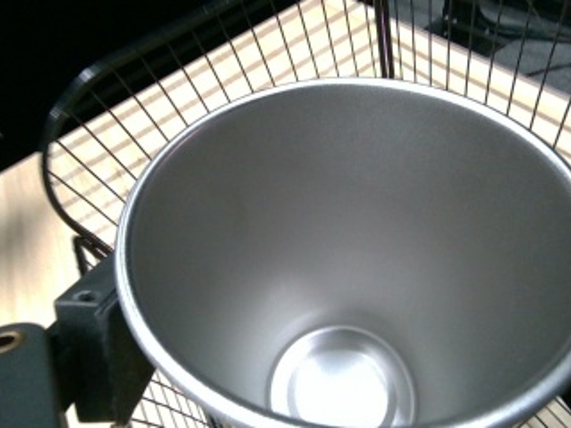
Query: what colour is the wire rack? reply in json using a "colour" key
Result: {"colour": "black"}
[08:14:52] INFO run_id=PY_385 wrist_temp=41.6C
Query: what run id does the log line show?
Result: it's PY_385
Query: what is distance of the cup at pixel (341, 268) to the camera
(Unit: mm) Return JSON.
Result: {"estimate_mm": 122}
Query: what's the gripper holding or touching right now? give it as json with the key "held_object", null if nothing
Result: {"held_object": "metal cup"}
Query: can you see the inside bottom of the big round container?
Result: yes, you can
